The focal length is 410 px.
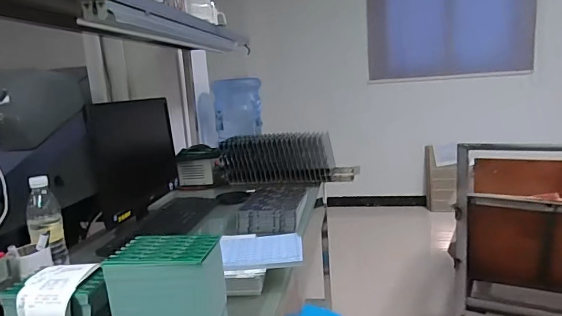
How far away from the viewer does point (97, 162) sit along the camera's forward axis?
103.4 centimetres

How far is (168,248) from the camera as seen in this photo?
54.9 centimetres

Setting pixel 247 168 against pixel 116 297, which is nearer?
pixel 116 297

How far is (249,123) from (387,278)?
4.207 ft

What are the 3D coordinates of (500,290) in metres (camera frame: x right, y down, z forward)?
(1.268, 0.767, 2.359)

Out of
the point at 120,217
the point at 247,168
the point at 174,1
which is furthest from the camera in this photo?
the point at 247,168

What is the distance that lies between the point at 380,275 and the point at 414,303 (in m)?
0.379

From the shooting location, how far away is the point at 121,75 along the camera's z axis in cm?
173.3

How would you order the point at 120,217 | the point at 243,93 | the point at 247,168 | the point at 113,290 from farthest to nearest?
the point at 243,93
the point at 247,168
the point at 120,217
the point at 113,290

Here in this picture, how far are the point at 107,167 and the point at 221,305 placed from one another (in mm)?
622

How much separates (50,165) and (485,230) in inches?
70.68

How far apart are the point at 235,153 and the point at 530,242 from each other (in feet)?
3.986

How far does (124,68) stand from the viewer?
1.718 metres

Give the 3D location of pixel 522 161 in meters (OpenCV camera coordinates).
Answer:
(1.258, 0.021, 2.125)

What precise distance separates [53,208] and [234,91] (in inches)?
48.31

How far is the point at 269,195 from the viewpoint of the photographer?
126.2 cm

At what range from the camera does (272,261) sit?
79.6 cm

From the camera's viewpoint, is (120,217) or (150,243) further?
(120,217)

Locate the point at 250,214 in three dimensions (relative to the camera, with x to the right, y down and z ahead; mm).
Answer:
(-84, 154, 1115)

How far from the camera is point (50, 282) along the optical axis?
1.855ft

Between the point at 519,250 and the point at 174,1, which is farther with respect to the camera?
the point at 519,250

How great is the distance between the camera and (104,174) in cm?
104.5

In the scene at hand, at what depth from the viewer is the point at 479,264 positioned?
1803 millimetres
